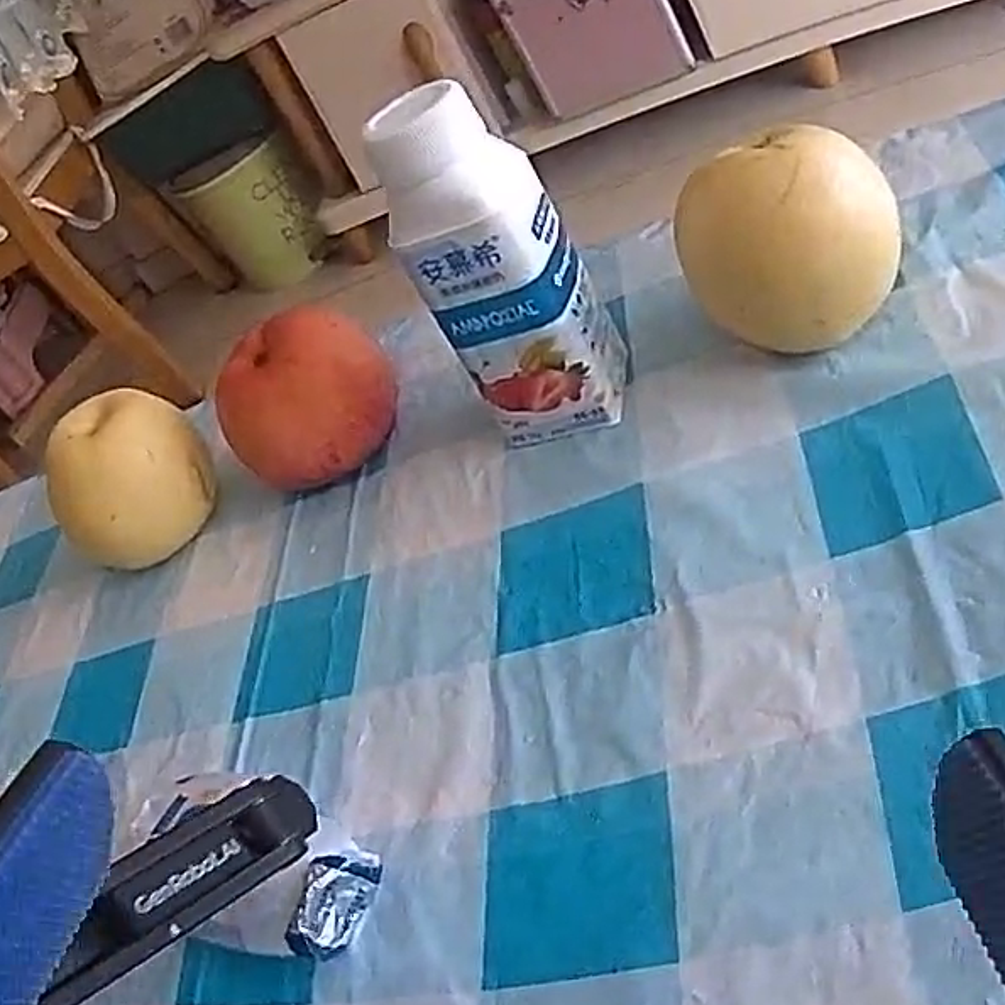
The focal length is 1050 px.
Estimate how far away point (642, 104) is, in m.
1.39
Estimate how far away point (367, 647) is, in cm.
37.0
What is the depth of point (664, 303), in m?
0.43
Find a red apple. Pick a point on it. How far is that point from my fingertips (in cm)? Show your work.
Where the fingertips would meet: at (541, 747), depth ≈ 12.9 cm
Red apple: at (303, 398), depth ≈ 41.8 cm
Forward = object depth − fingertip depth = 41.8 − 12.9 = 28.9 cm
Right of the fingertips ≈ -9.4 cm
Down from the fingertips ≈ -6.2 cm
Straight-line distance = √(forward² + right² + down²) = √(28.9² + (-9.4)² + (-6.2)²) = 31.0 cm
